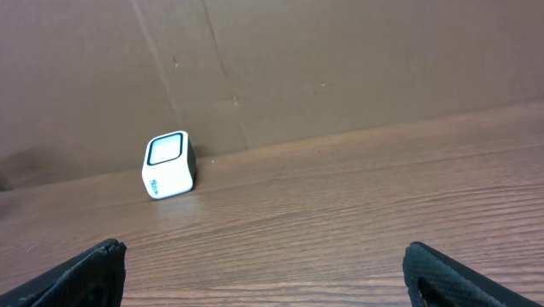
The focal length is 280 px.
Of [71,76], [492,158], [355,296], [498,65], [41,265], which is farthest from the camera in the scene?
[71,76]

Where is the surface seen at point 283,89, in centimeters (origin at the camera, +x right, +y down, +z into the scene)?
(2.5, -13.5, 58.6)

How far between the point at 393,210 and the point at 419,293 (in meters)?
0.30

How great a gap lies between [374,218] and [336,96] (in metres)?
0.30

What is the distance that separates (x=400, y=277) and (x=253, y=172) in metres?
0.33

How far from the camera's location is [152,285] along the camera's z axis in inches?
13.57

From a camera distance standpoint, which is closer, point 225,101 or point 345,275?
point 345,275

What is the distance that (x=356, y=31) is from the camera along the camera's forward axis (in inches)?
20.49

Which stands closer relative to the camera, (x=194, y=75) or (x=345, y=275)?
(x=345, y=275)

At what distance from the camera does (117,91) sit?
638 mm

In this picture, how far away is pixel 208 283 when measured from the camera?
0.33 metres

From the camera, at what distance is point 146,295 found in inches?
13.10

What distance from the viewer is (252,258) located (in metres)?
0.35

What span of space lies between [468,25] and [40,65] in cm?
89.5

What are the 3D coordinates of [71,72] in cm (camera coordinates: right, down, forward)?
(-46.0, -18.4, 63.0)

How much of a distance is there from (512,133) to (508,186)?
15.8cm

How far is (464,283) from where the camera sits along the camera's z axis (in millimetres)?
67

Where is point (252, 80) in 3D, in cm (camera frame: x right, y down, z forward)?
(-4.1, -15.3, 58.7)

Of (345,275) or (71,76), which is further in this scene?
(71,76)

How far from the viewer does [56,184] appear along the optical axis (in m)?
0.76

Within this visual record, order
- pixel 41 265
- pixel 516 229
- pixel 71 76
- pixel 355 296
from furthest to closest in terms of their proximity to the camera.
pixel 71 76 → pixel 41 265 → pixel 516 229 → pixel 355 296

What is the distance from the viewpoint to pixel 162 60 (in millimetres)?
590

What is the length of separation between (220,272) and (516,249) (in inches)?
12.32
